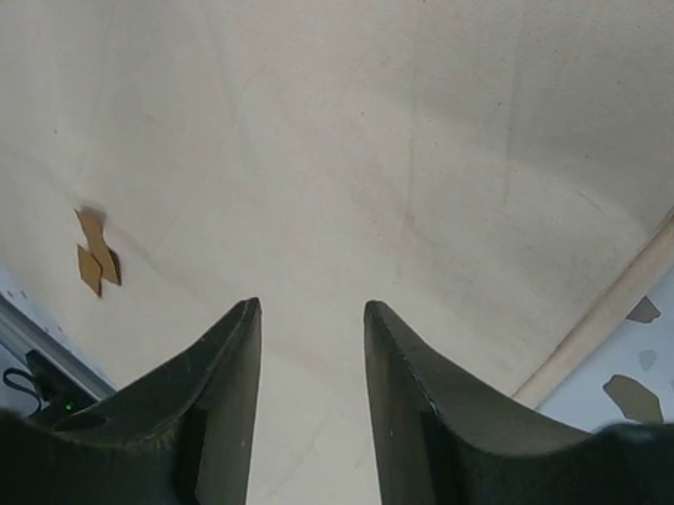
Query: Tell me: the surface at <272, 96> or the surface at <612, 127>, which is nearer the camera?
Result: The surface at <612, 127>
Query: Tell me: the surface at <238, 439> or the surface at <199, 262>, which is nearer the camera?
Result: The surface at <238, 439>
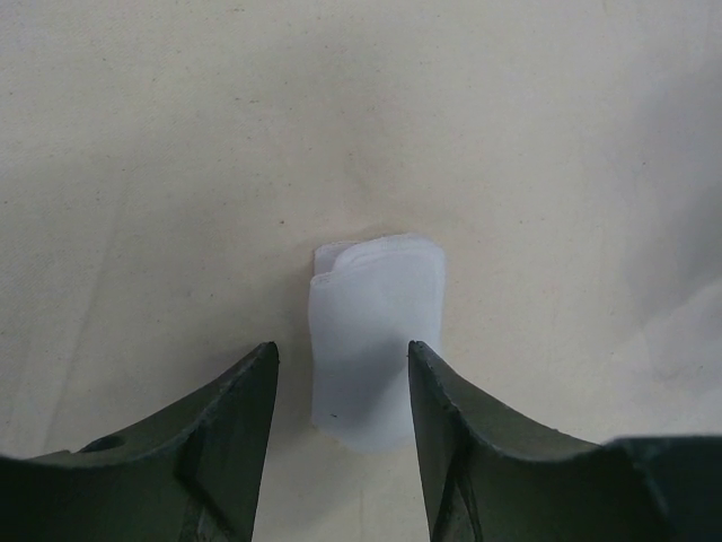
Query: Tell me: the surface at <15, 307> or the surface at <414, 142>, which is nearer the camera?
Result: The surface at <15, 307>
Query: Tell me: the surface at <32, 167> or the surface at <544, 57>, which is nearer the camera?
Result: The surface at <32, 167>
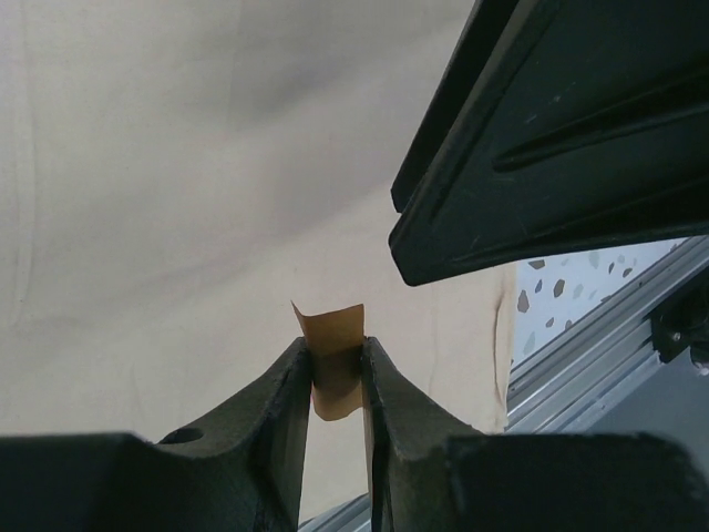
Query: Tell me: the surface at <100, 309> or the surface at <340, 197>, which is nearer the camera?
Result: The surface at <100, 309>
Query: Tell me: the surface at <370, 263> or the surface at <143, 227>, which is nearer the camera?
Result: The surface at <143, 227>
